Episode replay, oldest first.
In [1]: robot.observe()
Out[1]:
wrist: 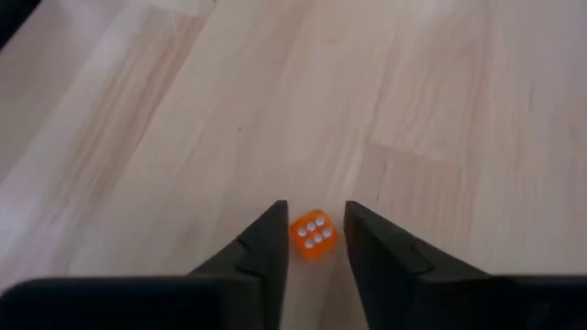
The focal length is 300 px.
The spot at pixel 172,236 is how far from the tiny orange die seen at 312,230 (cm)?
About 5.4 cm.

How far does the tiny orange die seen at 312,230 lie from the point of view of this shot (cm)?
Its depth is about 11.0 cm.

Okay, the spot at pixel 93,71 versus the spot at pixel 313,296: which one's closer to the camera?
The spot at pixel 313,296 is nearer.

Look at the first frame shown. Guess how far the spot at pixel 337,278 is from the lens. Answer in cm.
It's roughly 11.0 cm from the lens.

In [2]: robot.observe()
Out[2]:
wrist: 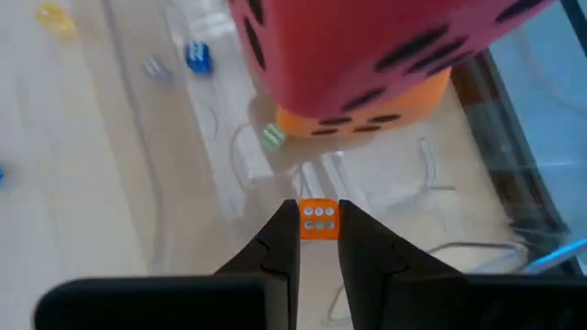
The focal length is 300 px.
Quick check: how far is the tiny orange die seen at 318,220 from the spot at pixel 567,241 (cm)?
21.8 cm

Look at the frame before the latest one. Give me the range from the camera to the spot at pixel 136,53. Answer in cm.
I'd say 14.7 cm.

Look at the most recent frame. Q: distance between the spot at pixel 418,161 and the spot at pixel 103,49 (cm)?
They're about 22.9 cm apart.

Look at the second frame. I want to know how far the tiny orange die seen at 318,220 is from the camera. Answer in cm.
9.8 cm or so.

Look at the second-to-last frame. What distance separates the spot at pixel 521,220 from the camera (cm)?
I'd say 11.6 cm.

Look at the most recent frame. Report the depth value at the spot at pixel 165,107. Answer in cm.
19.8 cm, roughly.

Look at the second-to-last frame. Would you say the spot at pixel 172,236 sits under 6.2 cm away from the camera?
No

